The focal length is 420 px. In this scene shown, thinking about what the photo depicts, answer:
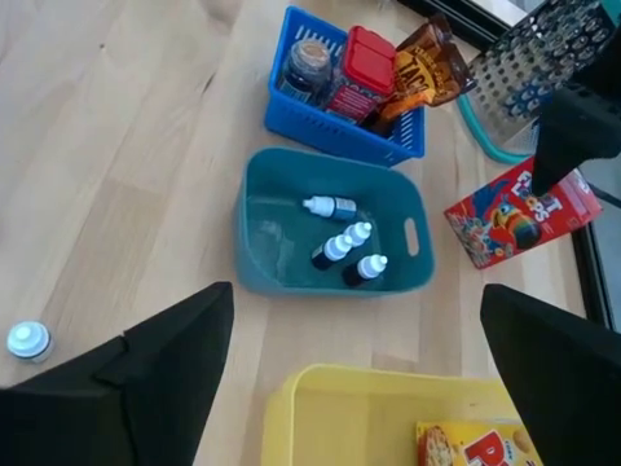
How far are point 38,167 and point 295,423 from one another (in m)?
0.25

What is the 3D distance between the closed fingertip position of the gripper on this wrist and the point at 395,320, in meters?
0.27

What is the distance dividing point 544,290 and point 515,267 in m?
0.04

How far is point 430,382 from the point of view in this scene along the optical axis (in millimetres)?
292

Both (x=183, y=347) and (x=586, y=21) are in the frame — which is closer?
(x=183, y=347)

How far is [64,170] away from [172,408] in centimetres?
27.8

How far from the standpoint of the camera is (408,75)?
39.3 cm

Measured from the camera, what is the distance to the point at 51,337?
25.7cm

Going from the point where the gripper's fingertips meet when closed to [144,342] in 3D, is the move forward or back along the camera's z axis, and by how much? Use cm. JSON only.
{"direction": "back", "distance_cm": 3.6}

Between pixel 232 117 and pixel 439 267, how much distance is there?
24.3 cm

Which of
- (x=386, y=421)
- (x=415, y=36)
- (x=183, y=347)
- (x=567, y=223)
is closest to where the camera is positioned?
(x=183, y=347)

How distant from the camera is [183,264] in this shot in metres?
0.31

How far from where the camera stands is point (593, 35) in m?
0.41

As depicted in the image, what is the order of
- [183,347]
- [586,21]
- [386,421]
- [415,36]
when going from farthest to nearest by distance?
[586,21], [415,36], [386,421], [183,347]

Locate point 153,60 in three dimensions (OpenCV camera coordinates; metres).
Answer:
(-0.136, -0.149, 0.365)

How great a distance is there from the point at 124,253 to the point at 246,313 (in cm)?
9.5

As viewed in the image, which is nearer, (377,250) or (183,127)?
(183,127)

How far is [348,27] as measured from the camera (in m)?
0.50

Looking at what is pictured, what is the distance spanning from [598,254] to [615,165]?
2.58m

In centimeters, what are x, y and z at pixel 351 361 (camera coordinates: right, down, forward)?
(3.3, 10.2, 33.4)

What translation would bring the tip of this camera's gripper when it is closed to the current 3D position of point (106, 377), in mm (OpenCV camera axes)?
(-43, 3, -47)

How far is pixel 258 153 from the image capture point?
30.0 centimetres

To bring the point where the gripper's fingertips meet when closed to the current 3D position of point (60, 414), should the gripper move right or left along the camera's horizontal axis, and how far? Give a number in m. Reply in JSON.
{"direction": "left", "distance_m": 0.042}

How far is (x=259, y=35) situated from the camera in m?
0.43

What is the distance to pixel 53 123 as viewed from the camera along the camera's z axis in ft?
1.01

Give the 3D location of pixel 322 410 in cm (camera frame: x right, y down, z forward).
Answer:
(0.9, 13.0, 30.8)
